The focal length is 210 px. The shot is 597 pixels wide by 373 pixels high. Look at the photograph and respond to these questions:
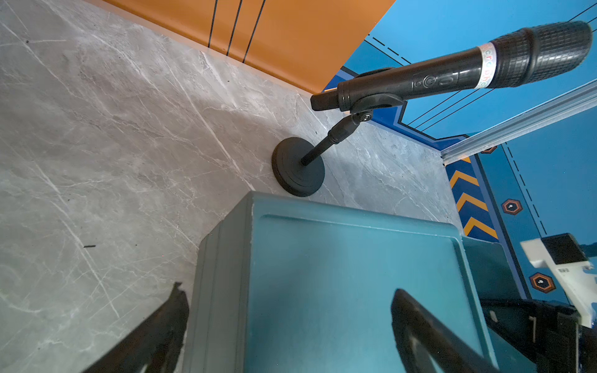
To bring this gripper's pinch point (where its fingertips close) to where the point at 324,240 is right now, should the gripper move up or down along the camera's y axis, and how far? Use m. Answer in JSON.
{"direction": "up", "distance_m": 0.020}

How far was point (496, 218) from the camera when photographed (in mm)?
652

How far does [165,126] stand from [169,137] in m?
0.018

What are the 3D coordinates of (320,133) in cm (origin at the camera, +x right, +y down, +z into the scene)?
(6.4, -10.8, 48.2)

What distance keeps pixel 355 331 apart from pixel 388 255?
2.01 inches

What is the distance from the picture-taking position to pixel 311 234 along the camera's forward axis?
116mm

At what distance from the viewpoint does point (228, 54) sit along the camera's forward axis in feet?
1.461

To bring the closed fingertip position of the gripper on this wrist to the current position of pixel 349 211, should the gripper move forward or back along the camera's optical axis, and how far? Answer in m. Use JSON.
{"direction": "forward", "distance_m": 0.038}

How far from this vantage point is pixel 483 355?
0.150m

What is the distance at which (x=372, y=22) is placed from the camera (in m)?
0.389

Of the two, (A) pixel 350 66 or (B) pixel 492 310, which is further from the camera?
(A) pixel 350 66

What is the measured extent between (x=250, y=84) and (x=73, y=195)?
32.3 centimetres

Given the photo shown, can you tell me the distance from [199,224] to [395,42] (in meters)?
0.494

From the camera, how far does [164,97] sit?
33.0cm

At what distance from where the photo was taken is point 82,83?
28.1 centimetres

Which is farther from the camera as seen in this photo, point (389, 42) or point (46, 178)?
point (389, 42)

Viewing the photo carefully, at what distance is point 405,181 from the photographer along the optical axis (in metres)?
0.587

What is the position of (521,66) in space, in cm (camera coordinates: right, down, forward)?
(19.7, -9.4, 17.8)

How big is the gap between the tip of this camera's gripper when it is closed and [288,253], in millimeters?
20

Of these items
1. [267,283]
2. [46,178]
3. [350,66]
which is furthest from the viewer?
[350,66]

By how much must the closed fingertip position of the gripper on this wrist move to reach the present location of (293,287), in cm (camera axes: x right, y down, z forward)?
(0.1, -0.2, 0.8)

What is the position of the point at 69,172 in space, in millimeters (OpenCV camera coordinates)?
(-262, -12, 246)

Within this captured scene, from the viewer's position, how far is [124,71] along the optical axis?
313 millimetres

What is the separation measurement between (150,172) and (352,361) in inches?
12.02

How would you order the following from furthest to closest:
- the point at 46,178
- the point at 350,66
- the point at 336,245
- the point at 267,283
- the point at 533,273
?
the point at 533,273
the point at 350,66
the point at 46,178
the point at 336,245
the point at 267,283

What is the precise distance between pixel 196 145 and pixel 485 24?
0.575m

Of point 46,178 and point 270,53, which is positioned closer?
point 46,178
